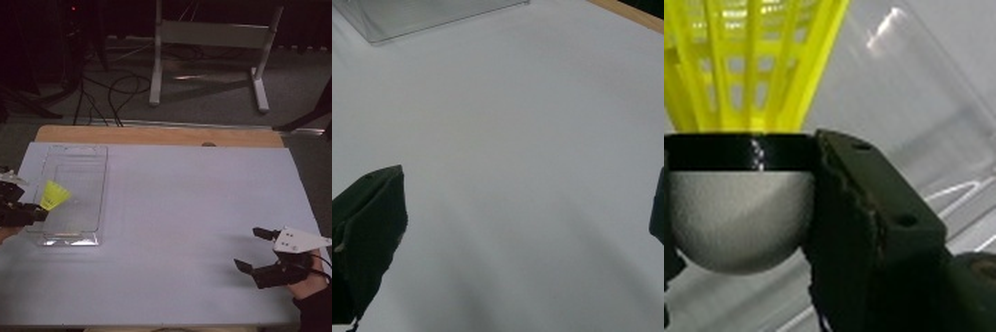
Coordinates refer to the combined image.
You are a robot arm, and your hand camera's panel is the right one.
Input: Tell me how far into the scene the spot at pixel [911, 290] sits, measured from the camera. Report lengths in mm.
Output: Around 79 millimeters
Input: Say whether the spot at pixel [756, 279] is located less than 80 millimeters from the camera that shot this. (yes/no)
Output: No
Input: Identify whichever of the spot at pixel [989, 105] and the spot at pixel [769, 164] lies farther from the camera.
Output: The spot at pixel [989, 105]
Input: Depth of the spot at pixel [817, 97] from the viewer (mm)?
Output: Around 216 millimeters
